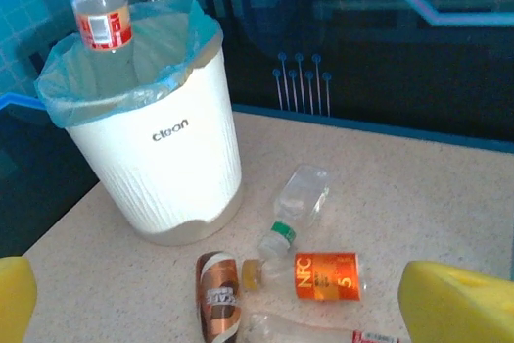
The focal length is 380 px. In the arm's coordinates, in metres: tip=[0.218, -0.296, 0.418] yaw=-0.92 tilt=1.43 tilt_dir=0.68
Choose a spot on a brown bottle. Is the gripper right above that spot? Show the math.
Brown bottle: pixel (221, 303)
Where the gripper would land: below the picture
Gap right in the picture: about -0.069 m
Gap up in the picture: about 0.213 m
Picture right, in the arm's axes = (cos(yaw), sin(yaw)) = (cos(-0.92), sin(-0.92)) = (0.606, -0.796)
Picture up, in the arm's axes = (-sin(yaw), cos(yaw)) = (0.796, 0.606)
Move = gap right * picture right + gap up * picture up = -0.069 * (0.606, -0.796) + 0.213 * (0.796, 0.606) = (0.128, 0.184) m
New position = tip + move = (0.218, -0.296) + (0.128, 0.184) = (0.346, -0.112) m
Distance to move = sqrt(0.128^2 + 0.184^2) = 0.224 m
Lined up (within 0.02 m)? 0.224 >= 0.02, so no
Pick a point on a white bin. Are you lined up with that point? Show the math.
White bin: pixel (162, 157)
Where the gripper would land: below the picture
Gap right in the picture: about -0.116 m
Gap up in the picture: about 0.337 m
Picture right, in the arm's axes = (cos(yaw), sin(yaw)) = (cos(-0.92), sin(-0.92)) = (0.606, -0.796)
Picture up, in the arm's axes = (-sin(yaw), cos(yaw)) = (0.796, 0.606)
Move = gap right * picture right + gap up * picture up = -0.116 * (0.606, -0.796) + 0.337 * (0.796, 0.606) = (0.198, 0.297) m
New position = tip + move = (0.218, -0.296) + (0.198, 0.297) = (0.416, 0.001) m
Distance to move = sqrt(0.198^2 + 0.297^2) = 0.357 m
Lined up (within 0.02 m)? 0.357 >= 0.02, so no
